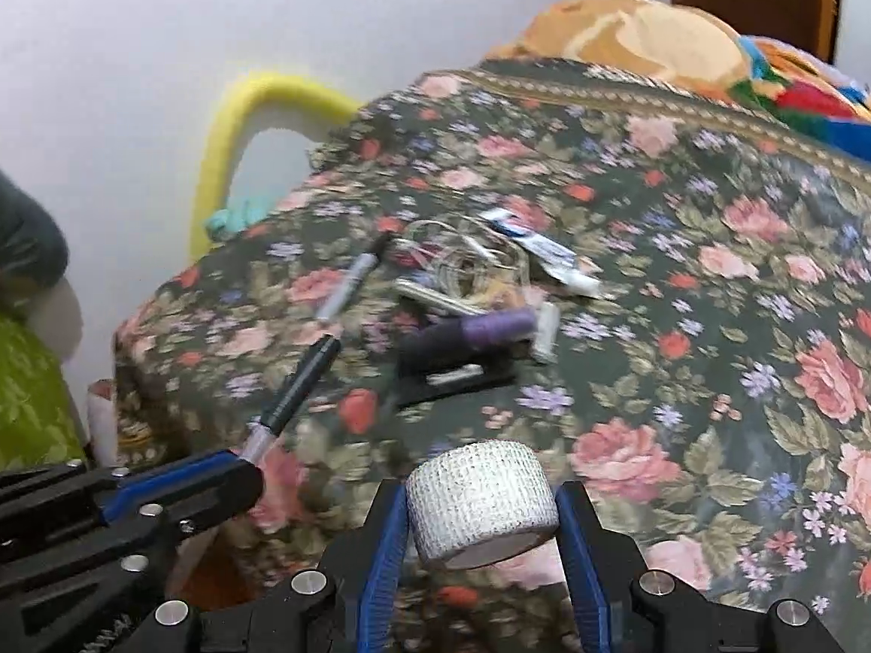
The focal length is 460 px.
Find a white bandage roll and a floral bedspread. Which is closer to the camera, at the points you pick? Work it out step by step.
White bandage roll: at (479, 502), depth ~ 10.3 cm
Floral bedspread: at (821, 381), depth ~ 23.7 cm
Compare the depths: 10.3 < 23.7
Closer: white bandage roll
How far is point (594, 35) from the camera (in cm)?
48.5
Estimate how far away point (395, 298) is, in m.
0.299
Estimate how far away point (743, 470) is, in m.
0.216
